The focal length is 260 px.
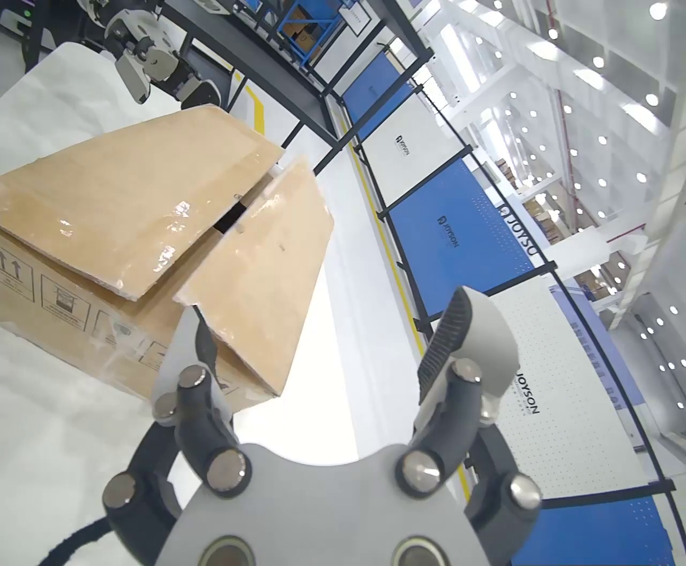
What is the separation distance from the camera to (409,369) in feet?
6.689

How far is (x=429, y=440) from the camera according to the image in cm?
6.6

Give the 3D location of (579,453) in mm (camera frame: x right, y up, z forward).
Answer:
(1541, -1047, 1510)

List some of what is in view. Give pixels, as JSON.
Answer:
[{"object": "box", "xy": [123, 183]}]

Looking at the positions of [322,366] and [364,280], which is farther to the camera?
[364,280]

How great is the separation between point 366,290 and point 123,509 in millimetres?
2073

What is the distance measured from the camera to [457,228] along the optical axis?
2404 mm

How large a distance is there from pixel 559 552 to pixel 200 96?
8.728 feet

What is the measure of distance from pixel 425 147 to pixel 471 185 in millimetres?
753

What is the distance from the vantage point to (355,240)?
7.765ft

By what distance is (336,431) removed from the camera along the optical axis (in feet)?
1.495

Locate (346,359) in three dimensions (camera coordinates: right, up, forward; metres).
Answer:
(0.073, -0.459, 1.565)

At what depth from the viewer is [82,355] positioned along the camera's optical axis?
23.2 centimetres

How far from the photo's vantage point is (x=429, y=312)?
2.466 metres

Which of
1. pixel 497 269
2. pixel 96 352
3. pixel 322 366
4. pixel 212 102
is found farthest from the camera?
pixel 497 269

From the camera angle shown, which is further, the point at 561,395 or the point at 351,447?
the point at 561,395

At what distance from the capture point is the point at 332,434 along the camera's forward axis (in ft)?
1.464

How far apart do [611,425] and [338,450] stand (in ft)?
6.656
